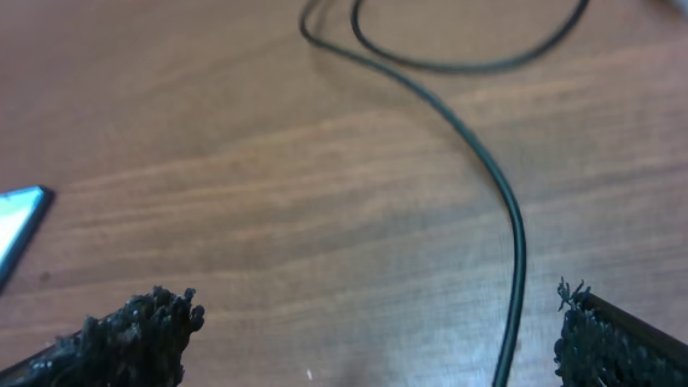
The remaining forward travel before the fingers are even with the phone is 6.7in.
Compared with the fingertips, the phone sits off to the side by 10.2in left.
